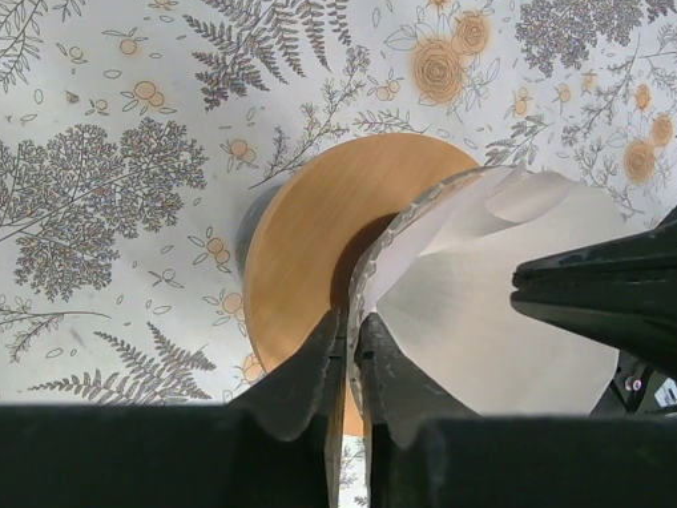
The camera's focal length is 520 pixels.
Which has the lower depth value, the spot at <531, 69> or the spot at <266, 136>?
the spot at <266, 136>
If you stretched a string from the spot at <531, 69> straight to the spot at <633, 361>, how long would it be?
10.7 in
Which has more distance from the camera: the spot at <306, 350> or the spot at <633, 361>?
the spot at <633, 361>
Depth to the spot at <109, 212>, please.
11.5 in
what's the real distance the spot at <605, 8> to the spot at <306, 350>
17.6 in
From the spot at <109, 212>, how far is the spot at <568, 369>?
9.7 in
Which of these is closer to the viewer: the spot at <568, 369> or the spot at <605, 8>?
the spot at <568, 369>
